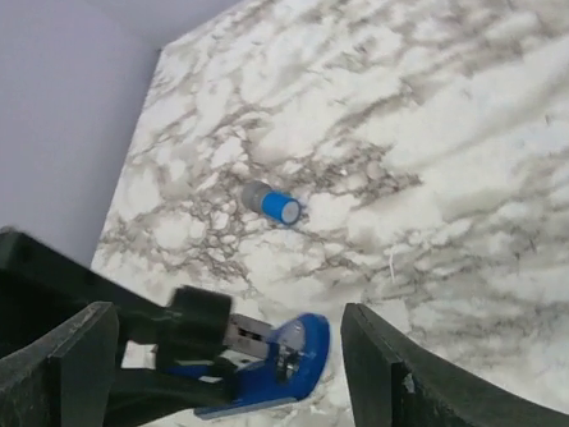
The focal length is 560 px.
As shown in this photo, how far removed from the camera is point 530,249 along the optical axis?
391 millimetres

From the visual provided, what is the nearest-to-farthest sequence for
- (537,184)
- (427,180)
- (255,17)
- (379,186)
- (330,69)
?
1. (537,184)
2. (427,180)
3. (379,186)
4. (330,69)
5. (255,17)

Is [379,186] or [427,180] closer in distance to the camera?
[427,180]

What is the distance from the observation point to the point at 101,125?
2.995 feet

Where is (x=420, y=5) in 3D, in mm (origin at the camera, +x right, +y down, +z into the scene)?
(132, -203, 564)

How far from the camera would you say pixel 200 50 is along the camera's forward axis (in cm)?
85.4

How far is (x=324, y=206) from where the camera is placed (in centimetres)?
54.3

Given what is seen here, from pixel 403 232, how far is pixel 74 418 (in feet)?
1.29

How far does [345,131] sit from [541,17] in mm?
192

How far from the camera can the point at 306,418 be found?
17.99 inches

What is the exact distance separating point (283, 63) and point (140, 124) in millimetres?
318

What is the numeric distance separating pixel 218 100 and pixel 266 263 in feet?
0.95

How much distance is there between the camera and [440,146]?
1.567ft

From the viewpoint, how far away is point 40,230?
2.691ft

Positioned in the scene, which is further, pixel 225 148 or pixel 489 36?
pixel 225 148

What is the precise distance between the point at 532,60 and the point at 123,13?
69.2 centimetres

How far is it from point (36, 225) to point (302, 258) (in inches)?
19.03

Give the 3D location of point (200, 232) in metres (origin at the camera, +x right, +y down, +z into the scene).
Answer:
(-0.103, 0.023, 0.665)

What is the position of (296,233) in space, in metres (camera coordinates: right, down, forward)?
(0.011, 0.020, 0.554)

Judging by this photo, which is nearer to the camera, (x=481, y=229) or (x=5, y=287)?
(x=5, y=287)

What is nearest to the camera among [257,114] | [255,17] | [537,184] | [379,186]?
[537,184]

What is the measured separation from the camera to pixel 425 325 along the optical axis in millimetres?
420

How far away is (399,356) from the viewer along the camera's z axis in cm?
10.3
